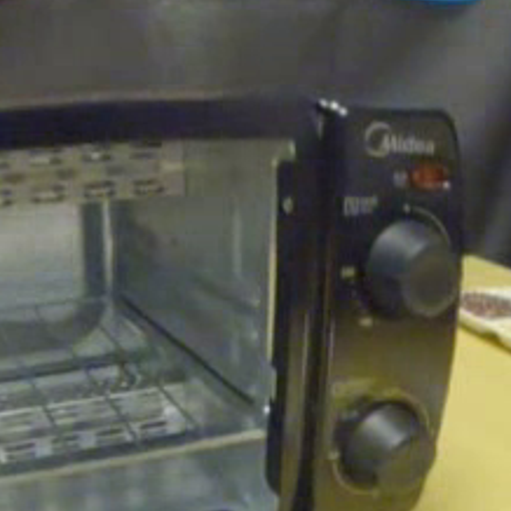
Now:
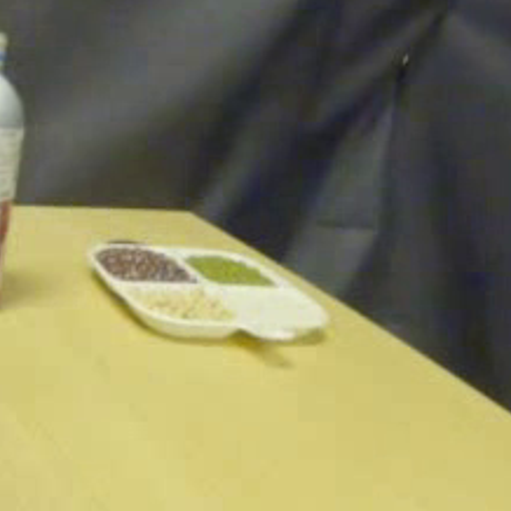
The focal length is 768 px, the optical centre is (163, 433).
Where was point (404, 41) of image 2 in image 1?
out of view
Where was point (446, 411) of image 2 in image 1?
out of view
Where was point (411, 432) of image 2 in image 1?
out of view
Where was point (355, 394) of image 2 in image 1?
out of view
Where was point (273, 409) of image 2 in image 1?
out of view
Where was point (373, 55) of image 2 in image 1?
out of view
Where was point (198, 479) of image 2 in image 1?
out of view
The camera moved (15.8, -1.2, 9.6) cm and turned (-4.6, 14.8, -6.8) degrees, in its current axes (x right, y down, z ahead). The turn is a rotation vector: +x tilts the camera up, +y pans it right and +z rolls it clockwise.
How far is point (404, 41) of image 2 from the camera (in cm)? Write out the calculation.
Match in image 1: out of view, so can't triangulate
Depth by eye ≈ 82.2 cm
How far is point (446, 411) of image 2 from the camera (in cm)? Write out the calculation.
Match in image 1: out of view, so can't triangulate
Depth by eye ≈ 45.3 cm
